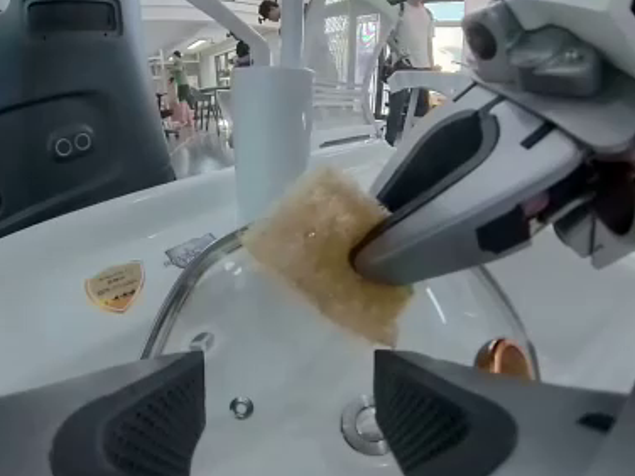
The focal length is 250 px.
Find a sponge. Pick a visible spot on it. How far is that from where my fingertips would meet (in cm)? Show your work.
Where the fingertips would meet: at (310, 338), depth ≈ 11.0 cm
Sponge: at (306, 240), depth ≈ 12.1 cm
Ahead = object depth - fingertip depth = 12.1 - 11.0 = 1.1 cm
Right of the fingertips ≈ -0.2 cm
Down from the fingertips ≈ -4.5 cm
Total distance = √(ahead² + right² + down²) = √(1.1² + (-0.2)² + (-4.5)²) = 4.6 cm
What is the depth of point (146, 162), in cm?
34.8
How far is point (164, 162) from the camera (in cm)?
38.9
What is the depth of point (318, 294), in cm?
12.1
